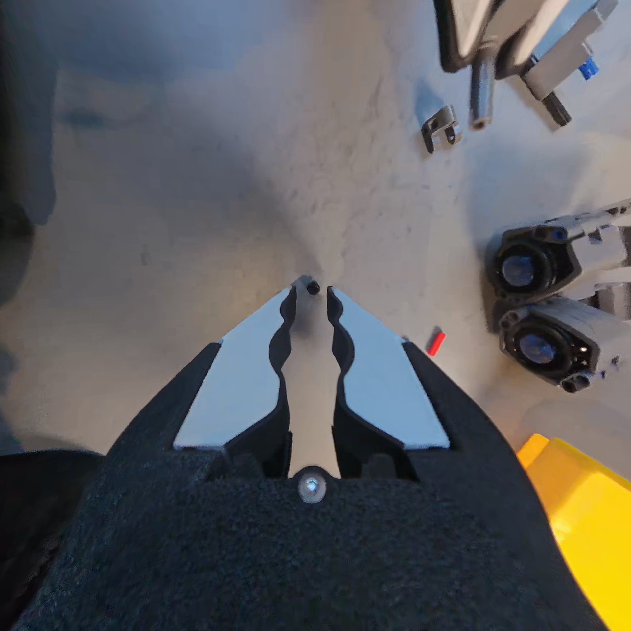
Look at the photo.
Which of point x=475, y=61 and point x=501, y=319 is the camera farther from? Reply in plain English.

Comparing how far point x=475, y=61 and point x=501, y=319 are from the camera, the farther is point x=501, y=319.

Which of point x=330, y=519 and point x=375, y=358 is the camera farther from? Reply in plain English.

Comparing how far point x=330, y=519 and point x=375, y=358 are from the camera, the farther is point x=375, y=358.

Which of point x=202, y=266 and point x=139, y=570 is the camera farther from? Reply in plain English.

Comparing how far point x=202, y=266 and point x=139, y=570 are from the camera, the farther is point x=202, y=266.

